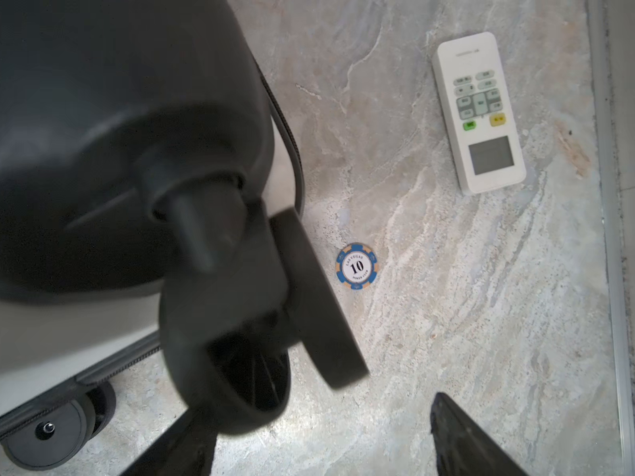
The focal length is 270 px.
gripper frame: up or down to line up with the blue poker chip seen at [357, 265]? down
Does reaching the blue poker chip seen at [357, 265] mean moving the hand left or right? right
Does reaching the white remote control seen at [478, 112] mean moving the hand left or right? right
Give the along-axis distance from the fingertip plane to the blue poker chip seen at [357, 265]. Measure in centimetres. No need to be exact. 16 centimetres
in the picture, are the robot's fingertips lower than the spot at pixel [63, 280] yes
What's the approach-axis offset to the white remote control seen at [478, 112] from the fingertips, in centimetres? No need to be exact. 21 centimetres
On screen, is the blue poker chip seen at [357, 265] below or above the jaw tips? above
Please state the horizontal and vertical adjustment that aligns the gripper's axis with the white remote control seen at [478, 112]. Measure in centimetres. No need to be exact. right by 15 centimetres and up by 9 centimetres
